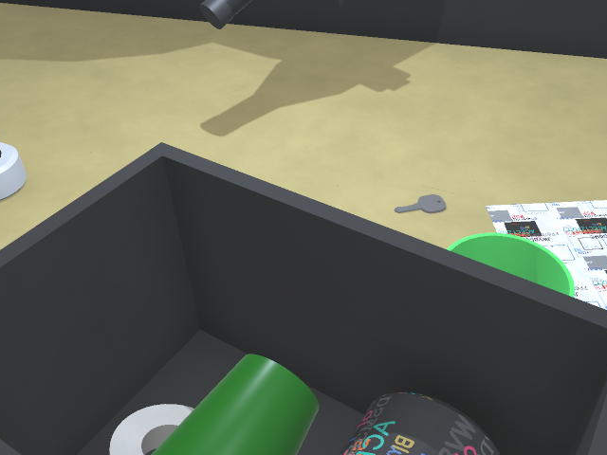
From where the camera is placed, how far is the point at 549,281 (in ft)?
1.304

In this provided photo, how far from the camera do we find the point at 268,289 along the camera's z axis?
408 millimetres

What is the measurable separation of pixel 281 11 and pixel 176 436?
76.4 centimetres

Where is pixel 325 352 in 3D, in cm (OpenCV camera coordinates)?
(1.5, 8.4, 41.3)

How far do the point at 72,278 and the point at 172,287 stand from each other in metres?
0.095

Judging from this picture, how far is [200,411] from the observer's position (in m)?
0.315

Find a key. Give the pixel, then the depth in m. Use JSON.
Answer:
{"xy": [425, 205], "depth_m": 0.609}

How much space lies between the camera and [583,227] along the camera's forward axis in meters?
0.579

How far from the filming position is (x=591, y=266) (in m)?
0.539

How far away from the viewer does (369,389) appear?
409 millimetres

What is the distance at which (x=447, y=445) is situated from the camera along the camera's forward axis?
12.50 inches

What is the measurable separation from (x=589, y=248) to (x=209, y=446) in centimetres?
41.4

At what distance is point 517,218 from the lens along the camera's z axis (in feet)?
1.944

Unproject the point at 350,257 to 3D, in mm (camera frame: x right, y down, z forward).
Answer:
(26, 17, 343)

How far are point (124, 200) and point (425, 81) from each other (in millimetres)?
545
